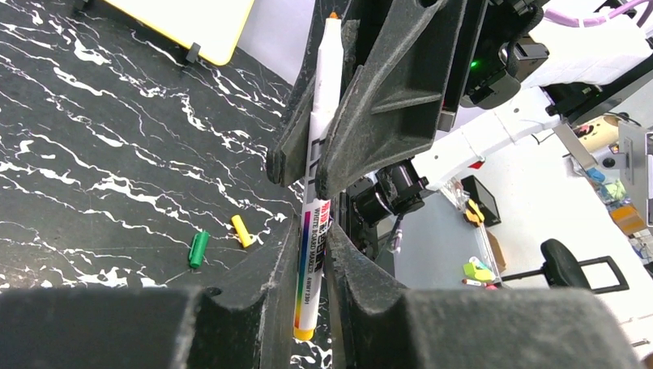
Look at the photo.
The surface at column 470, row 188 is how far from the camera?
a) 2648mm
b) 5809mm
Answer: a) 2648mm
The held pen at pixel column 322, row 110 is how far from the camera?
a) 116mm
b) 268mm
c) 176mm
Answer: a) 116mm
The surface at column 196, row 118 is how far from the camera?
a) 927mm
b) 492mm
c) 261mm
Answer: b) 492mm
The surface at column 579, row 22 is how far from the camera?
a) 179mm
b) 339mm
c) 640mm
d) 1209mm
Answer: b) 339mm
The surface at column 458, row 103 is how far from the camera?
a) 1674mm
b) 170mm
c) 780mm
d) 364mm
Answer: b) 170mm
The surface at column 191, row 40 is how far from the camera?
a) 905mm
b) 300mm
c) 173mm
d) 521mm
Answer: d) 521mm
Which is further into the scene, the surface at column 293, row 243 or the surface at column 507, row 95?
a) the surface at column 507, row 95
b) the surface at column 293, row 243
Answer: a) the surface at column 507, row 95
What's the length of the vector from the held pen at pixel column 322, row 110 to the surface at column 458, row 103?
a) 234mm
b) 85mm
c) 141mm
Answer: b) 85mm
